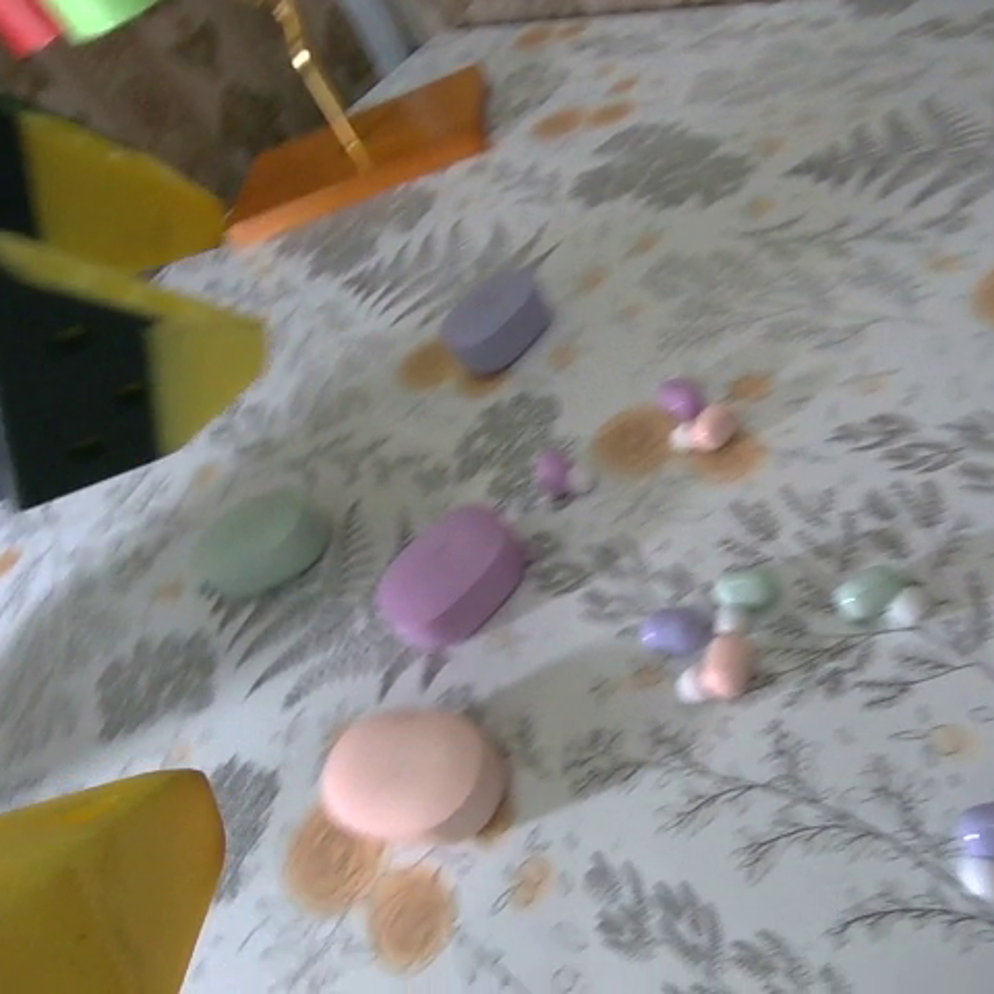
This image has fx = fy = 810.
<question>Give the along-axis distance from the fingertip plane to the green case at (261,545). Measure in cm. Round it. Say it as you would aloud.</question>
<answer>twenty-four centimetres</answer>
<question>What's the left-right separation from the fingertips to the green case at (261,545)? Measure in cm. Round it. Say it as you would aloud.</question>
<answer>left fifteen centimetres</answer>
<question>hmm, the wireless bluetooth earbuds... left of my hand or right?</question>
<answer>right</answer>
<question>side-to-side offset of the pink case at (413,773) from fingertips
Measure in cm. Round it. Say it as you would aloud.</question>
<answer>left six centimetres</answer>
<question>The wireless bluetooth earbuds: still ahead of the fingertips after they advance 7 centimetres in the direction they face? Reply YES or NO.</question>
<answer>YES</answer>
